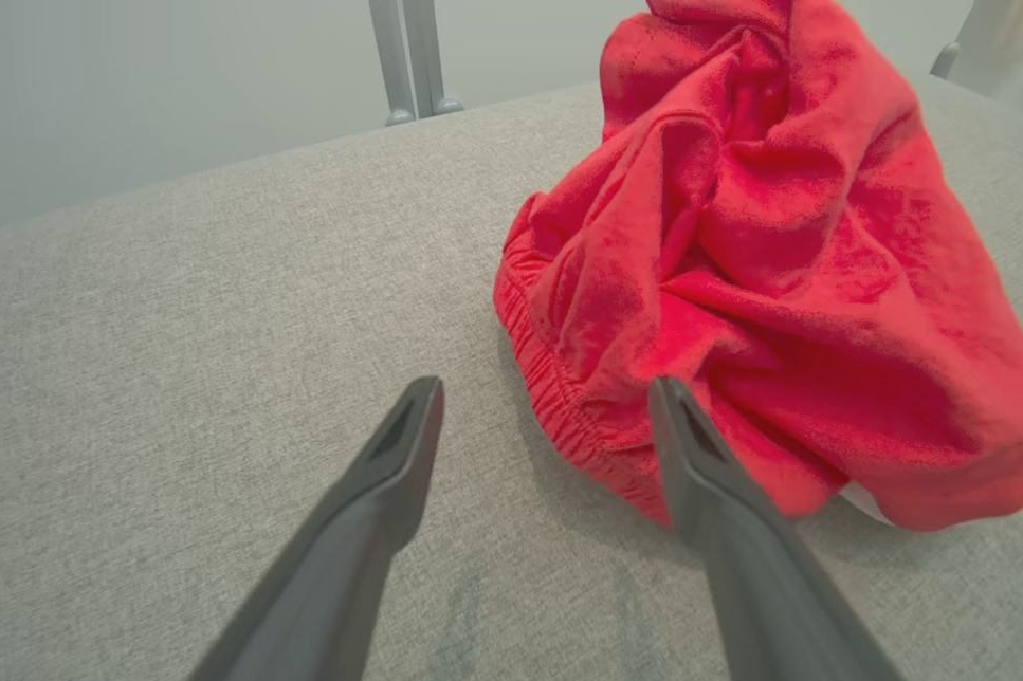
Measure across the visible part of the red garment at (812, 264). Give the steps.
True span ≈ 14.7 cm
Opposite edges: (501, 264), (992, 264)
Apparent span = 992 − 501 = 491 px
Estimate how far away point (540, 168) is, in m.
0.308
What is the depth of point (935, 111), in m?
0.392
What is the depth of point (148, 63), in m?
0.500
